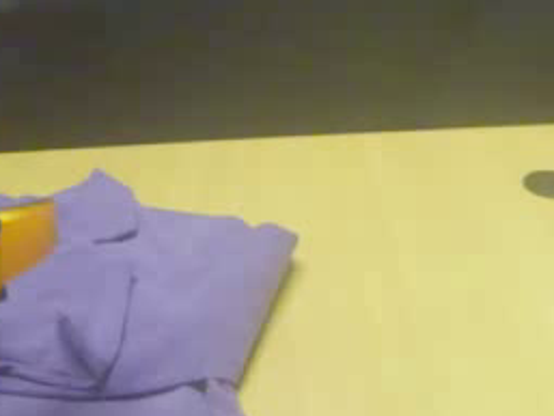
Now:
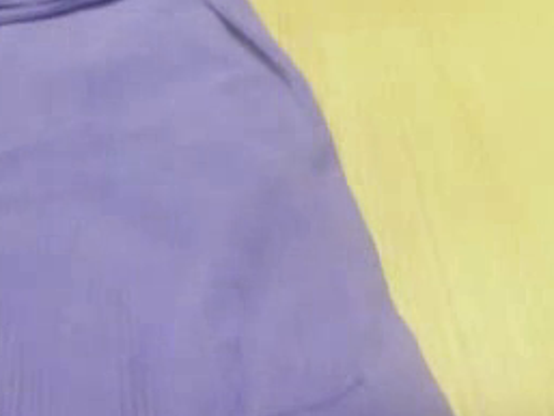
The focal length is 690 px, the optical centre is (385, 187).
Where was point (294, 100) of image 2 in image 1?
out of view
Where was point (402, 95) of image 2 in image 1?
out of view
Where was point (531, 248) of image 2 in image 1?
out of view
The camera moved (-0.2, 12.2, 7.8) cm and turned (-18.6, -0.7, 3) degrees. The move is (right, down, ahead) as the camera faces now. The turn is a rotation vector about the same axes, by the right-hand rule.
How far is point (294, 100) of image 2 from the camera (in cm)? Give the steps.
Match in image 1: out of view, so can't triangulate
Depth by eye ≈ 24.2 cm
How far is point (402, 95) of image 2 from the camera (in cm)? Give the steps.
Match in image 1: out of view, so can't triangulate
Depth by eye ≈ 25.4 cm
